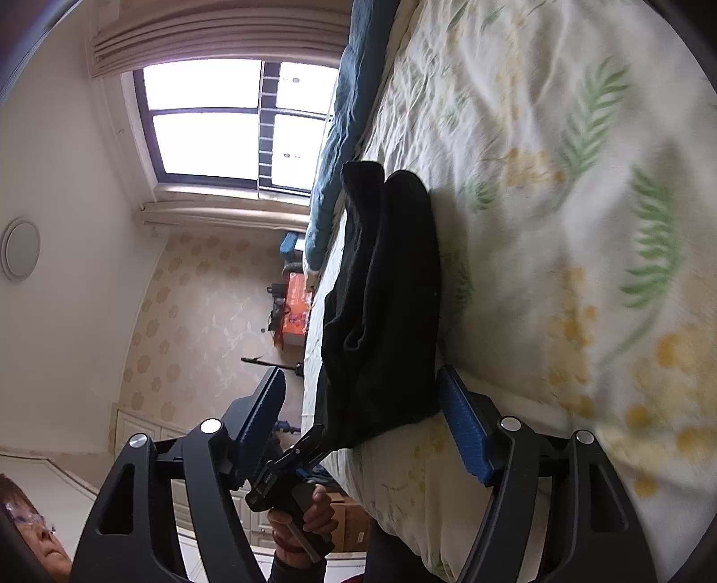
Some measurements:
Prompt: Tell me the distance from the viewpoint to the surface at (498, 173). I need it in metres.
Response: 0.12 metres

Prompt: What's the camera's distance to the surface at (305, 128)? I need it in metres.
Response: 1.63 metres

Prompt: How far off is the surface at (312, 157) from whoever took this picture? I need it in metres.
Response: 1.88 metres

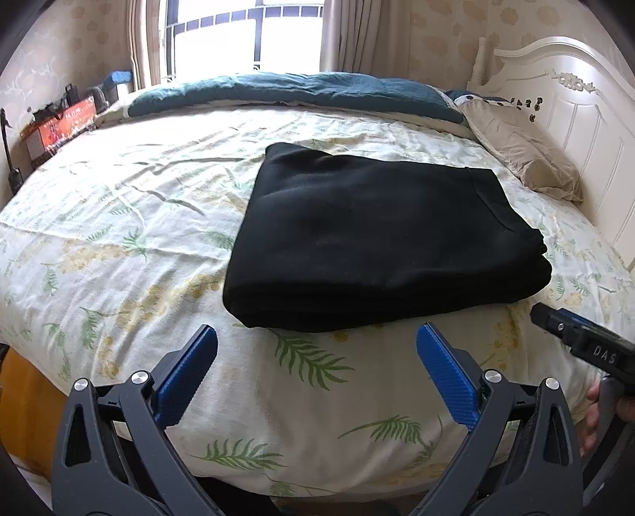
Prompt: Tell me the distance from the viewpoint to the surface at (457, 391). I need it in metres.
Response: 0.07 metres

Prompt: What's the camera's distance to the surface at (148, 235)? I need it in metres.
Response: 0.22 metres

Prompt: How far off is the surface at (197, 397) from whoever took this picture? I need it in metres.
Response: 0.13 metres

